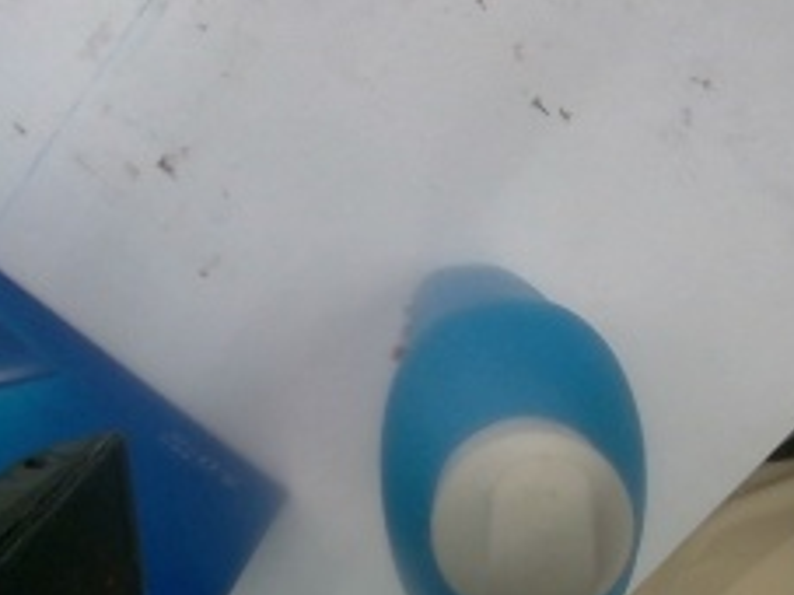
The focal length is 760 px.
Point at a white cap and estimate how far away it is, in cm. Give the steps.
Position in the image: (533, 509)
Endpoints: (431, 519), (631, 519)
Span in pixels = 631 - 431 = 200 px
Real span ≈ 3.1 cm
Depth = focal length * real span / span in pixels = 760 * 3.1 / 200 = 11.8 cm
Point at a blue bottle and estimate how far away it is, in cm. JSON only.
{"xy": [512, 442], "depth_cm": 12.0}
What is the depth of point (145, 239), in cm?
30.0
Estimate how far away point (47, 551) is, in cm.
7.7
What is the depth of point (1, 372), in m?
0.24
